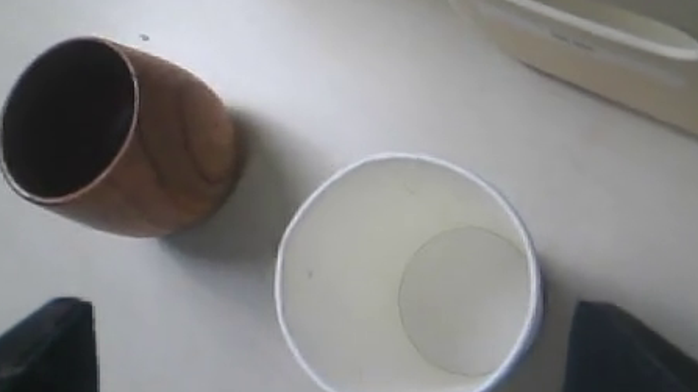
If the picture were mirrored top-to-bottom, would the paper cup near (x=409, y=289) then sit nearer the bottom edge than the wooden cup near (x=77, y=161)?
no
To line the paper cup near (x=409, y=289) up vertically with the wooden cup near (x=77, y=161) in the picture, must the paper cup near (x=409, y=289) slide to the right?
no
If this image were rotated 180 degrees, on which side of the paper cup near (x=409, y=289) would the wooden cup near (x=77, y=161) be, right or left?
right
